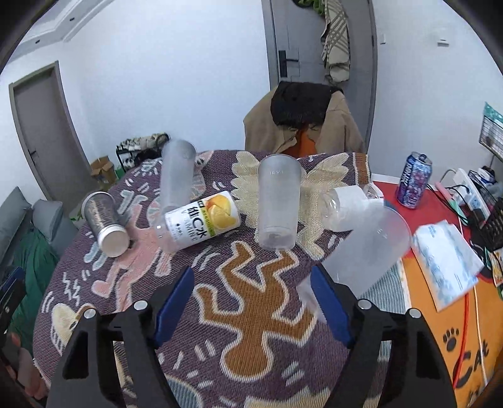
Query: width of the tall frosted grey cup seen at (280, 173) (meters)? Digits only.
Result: 0.06
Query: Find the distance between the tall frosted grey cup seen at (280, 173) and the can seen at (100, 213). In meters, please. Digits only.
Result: 0.34
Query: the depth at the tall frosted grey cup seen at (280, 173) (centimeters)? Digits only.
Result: 31
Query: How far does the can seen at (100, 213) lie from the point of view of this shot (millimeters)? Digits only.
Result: 284
